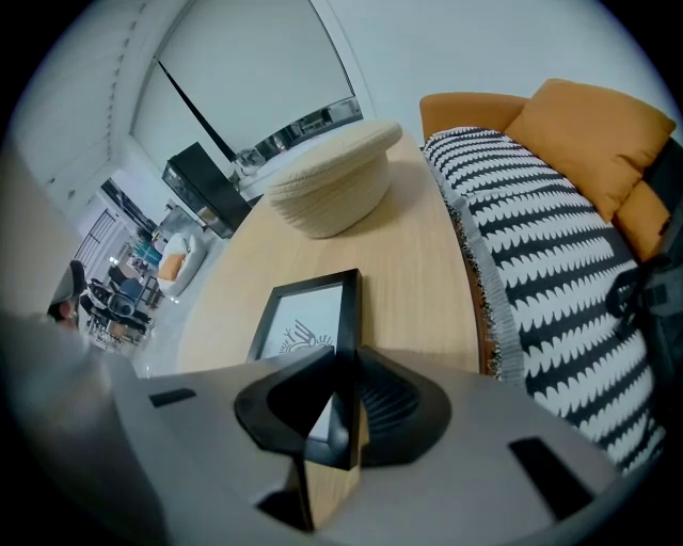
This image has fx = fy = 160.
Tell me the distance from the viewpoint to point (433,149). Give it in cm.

47cm.

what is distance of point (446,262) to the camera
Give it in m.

About 0.14m from the camera.

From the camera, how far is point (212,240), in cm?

Around 201cm.

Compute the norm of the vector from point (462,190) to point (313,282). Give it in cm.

Straight line: 40cm.

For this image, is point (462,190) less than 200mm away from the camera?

no

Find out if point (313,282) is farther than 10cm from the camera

yes

